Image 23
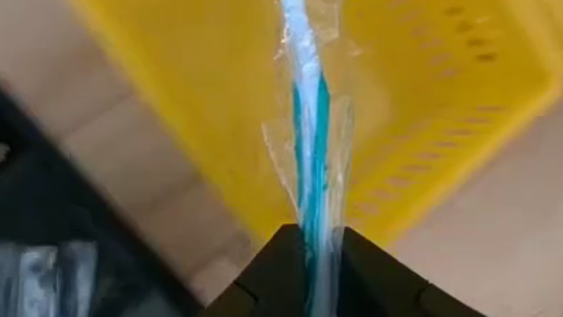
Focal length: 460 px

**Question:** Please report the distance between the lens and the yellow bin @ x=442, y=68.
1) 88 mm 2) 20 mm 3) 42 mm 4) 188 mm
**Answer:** 4

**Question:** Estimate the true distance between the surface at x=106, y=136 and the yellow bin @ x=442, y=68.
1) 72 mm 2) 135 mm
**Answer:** 2

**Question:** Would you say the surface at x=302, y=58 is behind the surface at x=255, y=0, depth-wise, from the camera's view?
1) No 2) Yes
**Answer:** 1

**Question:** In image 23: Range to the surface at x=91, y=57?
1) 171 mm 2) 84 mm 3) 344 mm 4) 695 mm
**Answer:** 1

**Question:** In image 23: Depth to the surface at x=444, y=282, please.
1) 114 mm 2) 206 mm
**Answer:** 2

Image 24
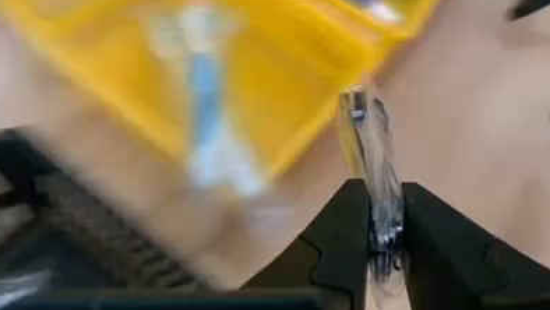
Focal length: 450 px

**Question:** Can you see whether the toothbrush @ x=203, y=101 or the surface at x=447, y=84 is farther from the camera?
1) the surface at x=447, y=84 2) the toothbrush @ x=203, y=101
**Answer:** 1

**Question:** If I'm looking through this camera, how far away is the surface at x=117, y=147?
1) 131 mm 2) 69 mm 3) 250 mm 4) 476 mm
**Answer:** 3

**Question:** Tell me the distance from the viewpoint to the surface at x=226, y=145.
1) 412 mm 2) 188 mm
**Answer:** 2

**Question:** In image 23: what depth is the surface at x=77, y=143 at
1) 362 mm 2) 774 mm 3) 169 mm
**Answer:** 3

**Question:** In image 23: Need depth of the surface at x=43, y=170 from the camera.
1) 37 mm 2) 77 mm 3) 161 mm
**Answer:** 3

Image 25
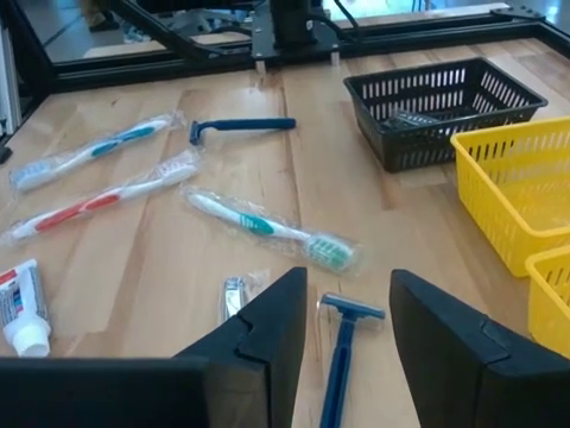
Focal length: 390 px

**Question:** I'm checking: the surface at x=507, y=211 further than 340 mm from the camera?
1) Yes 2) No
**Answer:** 2

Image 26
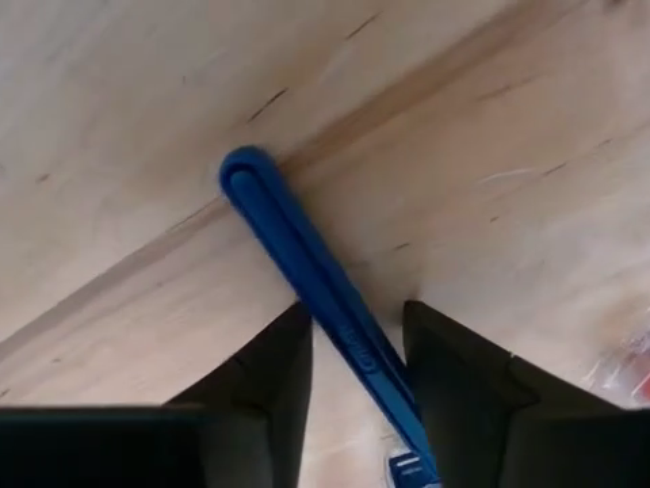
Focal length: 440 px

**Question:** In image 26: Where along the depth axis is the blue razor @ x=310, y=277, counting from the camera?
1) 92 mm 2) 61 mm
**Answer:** 1

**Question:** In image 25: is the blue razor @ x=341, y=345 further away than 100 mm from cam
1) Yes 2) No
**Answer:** 1

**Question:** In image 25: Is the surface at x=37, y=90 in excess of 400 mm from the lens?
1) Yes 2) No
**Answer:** 1

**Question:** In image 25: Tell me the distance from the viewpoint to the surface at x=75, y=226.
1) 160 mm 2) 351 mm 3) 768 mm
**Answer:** 2

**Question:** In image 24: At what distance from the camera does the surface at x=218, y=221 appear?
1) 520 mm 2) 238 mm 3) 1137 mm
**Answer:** 2

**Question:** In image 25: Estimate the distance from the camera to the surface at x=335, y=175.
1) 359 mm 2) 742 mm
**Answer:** 1

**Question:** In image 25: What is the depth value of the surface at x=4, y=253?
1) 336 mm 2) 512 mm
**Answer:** 1

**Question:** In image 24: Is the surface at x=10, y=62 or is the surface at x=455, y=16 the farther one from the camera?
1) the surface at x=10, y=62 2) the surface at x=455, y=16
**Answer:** 2

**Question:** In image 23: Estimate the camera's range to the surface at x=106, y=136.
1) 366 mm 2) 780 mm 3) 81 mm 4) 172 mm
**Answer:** 4

